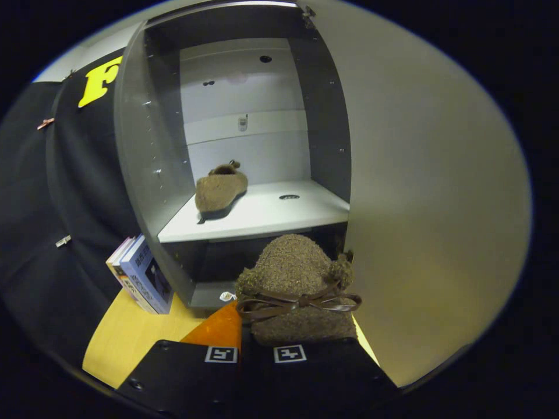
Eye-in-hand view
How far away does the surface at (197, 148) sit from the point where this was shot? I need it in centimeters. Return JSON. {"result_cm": 46.3}
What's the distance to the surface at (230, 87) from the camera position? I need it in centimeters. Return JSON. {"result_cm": 39.8}
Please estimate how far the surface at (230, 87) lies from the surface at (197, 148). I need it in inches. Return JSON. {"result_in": 8.7}
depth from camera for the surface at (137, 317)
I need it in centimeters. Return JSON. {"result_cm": 36.4}
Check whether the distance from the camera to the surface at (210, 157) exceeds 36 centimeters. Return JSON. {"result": true}
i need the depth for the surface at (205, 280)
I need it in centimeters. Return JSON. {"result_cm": 40.4}
